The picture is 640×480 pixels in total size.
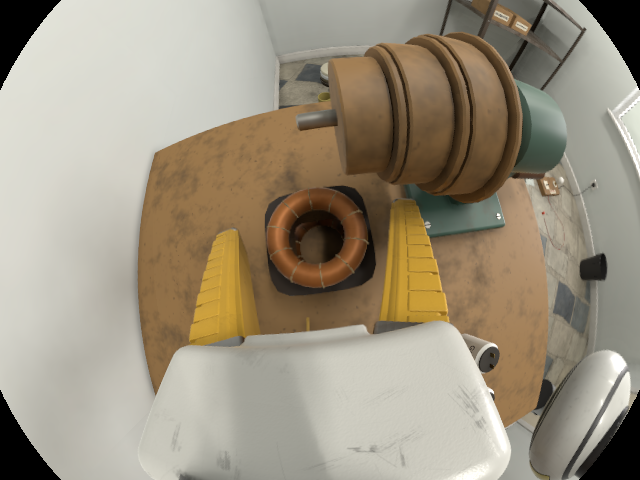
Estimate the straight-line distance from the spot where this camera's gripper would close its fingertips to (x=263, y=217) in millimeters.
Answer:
88

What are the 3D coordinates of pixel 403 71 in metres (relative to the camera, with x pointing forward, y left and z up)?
(0.061, -0.033, 0.067)

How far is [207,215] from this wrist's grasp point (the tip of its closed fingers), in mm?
156

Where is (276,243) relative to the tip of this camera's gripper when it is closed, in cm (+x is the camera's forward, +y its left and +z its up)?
(-1.7, 2.8, -1.2)

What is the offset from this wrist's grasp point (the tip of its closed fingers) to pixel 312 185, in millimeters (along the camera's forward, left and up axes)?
(65, 5, 51)

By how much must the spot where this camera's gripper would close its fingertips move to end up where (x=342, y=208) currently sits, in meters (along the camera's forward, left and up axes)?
(-0.016, -0.020, 0.013)

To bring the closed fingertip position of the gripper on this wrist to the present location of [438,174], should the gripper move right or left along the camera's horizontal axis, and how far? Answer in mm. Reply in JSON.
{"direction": "right", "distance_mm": 63}

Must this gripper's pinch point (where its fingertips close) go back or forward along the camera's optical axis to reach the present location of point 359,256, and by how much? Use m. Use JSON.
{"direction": "back", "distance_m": 0.022}

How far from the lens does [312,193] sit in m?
0.155

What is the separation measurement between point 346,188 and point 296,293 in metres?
0.095

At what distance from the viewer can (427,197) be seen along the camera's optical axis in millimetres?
205

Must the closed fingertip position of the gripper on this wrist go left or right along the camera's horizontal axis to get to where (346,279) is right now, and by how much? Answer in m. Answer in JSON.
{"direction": "right", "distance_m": 0.024}

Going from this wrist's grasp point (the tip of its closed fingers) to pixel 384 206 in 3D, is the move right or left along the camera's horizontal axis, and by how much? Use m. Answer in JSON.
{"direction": "right", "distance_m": 0.073}

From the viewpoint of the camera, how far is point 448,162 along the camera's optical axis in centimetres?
8.2

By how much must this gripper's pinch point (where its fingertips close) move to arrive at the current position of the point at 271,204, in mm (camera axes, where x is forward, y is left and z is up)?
(11, 38, 21)

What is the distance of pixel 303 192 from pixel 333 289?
0.077m

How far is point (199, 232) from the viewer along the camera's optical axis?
0.237 metres

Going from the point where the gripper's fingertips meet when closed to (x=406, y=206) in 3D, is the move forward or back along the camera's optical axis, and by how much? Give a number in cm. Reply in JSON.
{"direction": "back", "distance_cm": 3.2}

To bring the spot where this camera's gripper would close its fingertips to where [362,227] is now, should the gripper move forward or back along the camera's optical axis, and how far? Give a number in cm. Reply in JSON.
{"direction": "back", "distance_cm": 2.0}

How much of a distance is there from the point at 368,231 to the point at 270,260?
8.2cm
